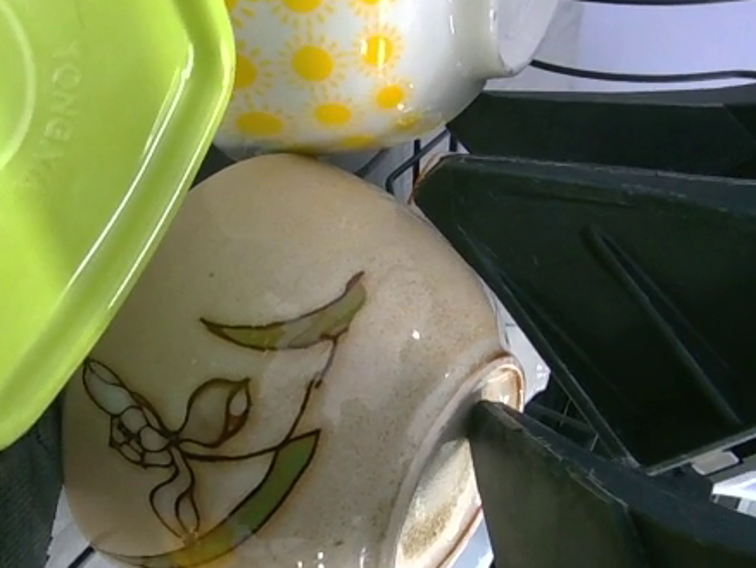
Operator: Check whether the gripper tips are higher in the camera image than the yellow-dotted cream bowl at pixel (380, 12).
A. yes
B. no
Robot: B.
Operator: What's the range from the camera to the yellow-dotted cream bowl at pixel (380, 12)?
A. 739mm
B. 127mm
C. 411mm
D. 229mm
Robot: B.
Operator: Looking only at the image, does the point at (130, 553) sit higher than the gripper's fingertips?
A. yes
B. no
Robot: B.
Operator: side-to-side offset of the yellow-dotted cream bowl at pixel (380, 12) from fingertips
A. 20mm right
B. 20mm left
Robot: A.
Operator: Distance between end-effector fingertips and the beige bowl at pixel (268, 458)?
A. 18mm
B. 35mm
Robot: B.
